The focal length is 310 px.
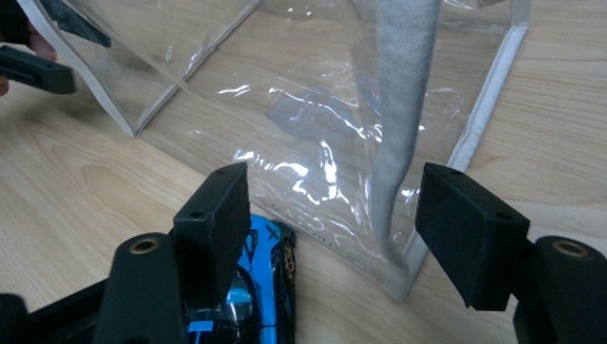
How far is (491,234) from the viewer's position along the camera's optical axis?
0.068m

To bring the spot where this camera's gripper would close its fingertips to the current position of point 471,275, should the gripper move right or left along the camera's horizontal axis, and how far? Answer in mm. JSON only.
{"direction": "right", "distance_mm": 32}

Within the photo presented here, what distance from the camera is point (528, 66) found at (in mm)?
198

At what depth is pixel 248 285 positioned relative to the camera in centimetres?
14.8

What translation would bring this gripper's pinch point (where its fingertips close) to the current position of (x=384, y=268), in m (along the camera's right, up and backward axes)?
(0.033, -0.043, -0.046)

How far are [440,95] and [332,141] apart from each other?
0.077m

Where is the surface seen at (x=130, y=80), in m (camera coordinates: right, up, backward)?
(-0.175, 0.092, -0.315)

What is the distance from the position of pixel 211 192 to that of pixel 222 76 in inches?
8.75

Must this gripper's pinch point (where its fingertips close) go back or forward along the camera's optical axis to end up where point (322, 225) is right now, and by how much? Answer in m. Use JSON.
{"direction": "forward", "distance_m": 0.067}

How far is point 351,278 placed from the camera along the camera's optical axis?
160mm

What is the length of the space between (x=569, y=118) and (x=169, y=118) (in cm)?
28.1

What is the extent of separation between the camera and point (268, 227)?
0.166 meters

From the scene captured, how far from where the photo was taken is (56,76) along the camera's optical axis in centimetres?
21.1

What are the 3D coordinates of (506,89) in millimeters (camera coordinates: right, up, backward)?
(128, 52, -194)

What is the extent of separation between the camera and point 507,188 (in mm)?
162

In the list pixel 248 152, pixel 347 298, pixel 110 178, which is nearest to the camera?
pixel 347 298

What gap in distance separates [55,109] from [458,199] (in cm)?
39.6

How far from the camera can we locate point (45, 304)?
0.661 ft

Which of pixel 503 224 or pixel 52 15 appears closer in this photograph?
pixel 503 224

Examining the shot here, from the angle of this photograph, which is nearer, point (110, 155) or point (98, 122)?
point (110, 155)

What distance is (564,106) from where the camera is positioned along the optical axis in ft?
0.583

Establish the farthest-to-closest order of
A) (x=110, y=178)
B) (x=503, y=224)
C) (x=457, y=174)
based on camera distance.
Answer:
(x=110, y=178), (x=457, y=174), (x=503, y=224)

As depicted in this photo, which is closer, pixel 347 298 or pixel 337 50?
pixel 347 298

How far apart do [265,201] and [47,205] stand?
0.191 m

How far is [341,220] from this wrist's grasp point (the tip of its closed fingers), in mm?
70

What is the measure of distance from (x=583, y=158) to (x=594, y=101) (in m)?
0.041

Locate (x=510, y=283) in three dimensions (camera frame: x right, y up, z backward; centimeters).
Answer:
(4.8, -2.6, -7.1)
